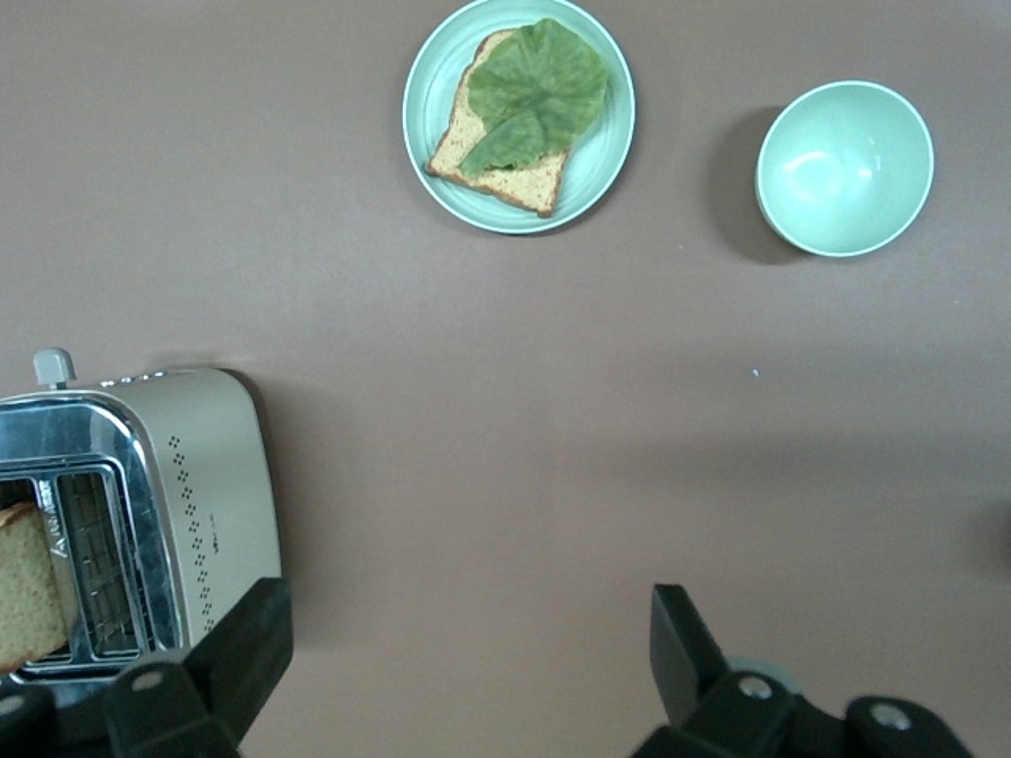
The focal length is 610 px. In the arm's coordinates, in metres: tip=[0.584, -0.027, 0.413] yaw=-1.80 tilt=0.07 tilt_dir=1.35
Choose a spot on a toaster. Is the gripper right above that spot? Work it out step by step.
Toaster: at (141, 520)
Spot straight below the gripper: (531, 412)
Gap right in the picture: about -0.268 m
Gap up in the picture: about -0.050 m
Picture right, in the arm's axes = (cos(yaw), sin(yaw)) = (cos(-1.80), sin(-1.80)) = (-0.227, -0.974)
Picture up, in the arm's axes = (-sin(yaw), cos(yaw)) = (0.974, -0.227)
Move = gap right * picture right + gap up * picture up = -0.268 * (-0.227, -0.974) + (-0.050) * (0.974, -0.227) = (0.012, 0.272) m
New position = tip + move = (0.584, -0.027) + (0.012, 0.272) = (0.596, 0.245) m
Distance to move = sqrt(0.012^2 + 0.272^2) = 0.272 m
Lined up (within 0.02 m)? 0.272 >= 0.02, so no
